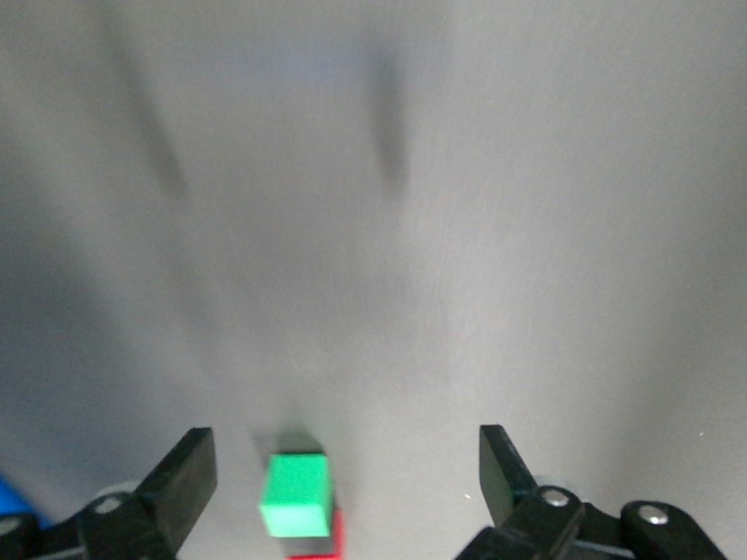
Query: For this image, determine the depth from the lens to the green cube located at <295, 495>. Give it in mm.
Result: 270 mm
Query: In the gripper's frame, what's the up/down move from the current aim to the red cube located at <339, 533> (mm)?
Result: 140 mm down
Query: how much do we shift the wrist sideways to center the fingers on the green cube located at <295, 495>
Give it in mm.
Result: 39 mm left
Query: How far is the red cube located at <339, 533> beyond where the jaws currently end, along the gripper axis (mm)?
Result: 162 mm
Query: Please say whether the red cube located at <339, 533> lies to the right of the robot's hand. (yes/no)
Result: no
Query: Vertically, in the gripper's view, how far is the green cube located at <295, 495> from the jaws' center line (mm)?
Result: 73 mm down
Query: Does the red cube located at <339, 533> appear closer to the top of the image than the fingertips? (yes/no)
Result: no
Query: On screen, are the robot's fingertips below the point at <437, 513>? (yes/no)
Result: no
